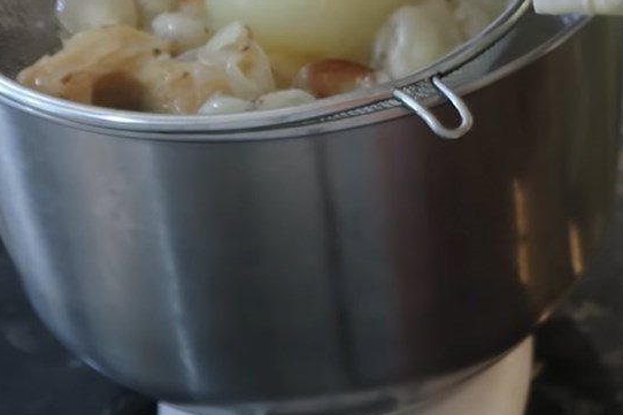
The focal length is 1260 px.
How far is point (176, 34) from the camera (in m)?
0.676
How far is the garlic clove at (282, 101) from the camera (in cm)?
57.2
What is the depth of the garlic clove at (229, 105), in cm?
55.8
